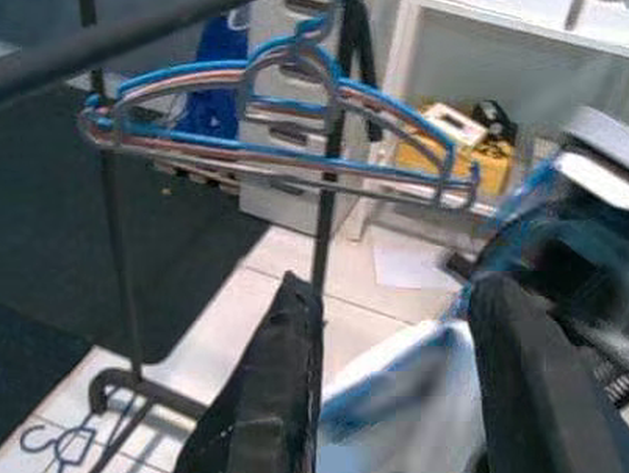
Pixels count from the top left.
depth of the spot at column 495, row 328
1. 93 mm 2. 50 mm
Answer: 1. 93 mm
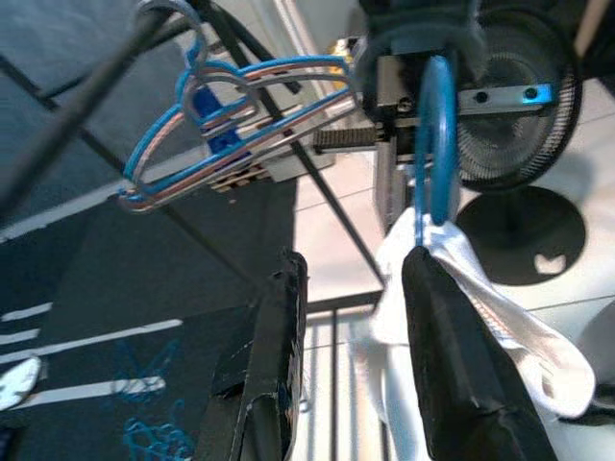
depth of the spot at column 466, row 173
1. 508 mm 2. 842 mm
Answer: 2. 842 mm
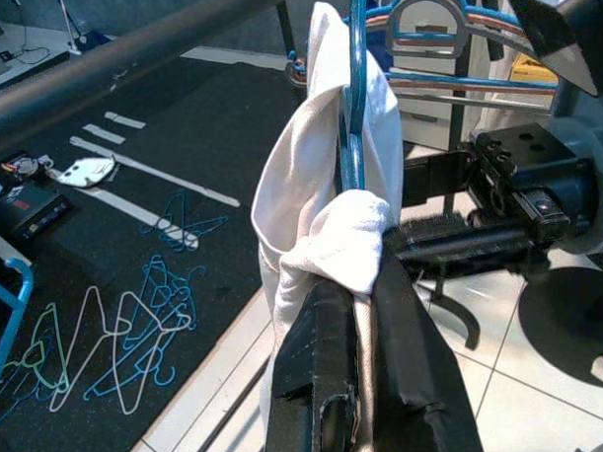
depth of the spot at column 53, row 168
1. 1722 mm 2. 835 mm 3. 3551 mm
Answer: 1. 1722 mm
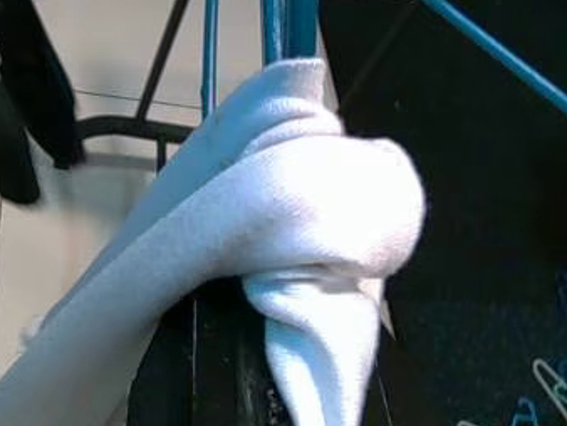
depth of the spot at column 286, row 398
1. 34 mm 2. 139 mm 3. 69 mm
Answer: 3. 69 mm
